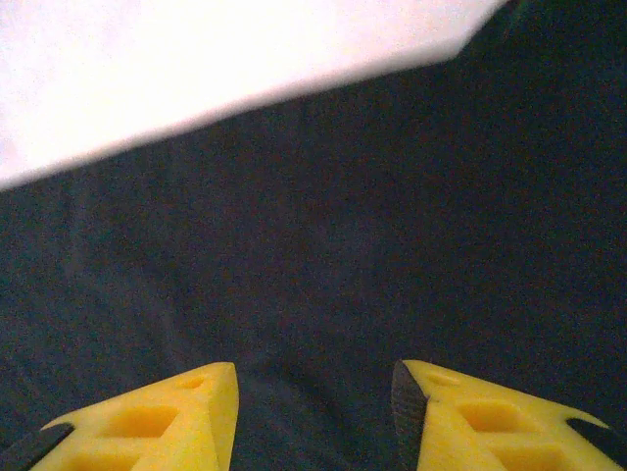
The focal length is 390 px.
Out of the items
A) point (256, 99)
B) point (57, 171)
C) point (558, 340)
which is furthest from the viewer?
point (57, 171)

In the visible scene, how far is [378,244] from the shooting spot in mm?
158

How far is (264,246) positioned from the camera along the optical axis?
0.584 ft

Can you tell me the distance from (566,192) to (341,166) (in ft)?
0.263

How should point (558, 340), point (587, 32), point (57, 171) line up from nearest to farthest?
point (587, 32)
point (558, 340)
point (57, 171)

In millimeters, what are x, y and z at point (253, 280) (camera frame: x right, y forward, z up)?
(-26, 184, -21)

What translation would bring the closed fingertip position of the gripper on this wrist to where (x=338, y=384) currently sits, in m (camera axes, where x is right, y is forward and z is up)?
(0.012, 0.086, -0.033)

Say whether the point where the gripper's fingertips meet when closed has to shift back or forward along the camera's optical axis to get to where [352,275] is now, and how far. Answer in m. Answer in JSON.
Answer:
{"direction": "forward", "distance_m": 0.072}

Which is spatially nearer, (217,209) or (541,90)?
(541,90)

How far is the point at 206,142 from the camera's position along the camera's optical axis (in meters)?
0.178

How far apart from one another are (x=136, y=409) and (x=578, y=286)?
142 mm

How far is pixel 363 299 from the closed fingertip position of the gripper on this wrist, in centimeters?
7.6

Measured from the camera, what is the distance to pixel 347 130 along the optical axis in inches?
6.01

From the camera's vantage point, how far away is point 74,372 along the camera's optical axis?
0.249 meters

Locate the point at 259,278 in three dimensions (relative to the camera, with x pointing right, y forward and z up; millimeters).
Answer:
(-24, 182, -20)

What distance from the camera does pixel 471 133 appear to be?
0.447 ft

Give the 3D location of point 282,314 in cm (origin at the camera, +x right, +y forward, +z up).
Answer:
(-1.2, 18.2, -3.7)

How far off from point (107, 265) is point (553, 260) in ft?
0.711

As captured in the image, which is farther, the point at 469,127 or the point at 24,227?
the point at 24,227

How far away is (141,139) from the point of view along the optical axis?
194 mm

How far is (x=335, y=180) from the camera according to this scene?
0.520 feet

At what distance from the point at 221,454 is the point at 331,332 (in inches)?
3.89

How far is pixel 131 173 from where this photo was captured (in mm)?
199

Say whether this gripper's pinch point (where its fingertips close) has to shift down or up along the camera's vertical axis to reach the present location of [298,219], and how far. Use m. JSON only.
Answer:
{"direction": "up", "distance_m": 0.043}

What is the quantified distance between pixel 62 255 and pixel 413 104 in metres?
0.217

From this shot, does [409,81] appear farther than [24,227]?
No
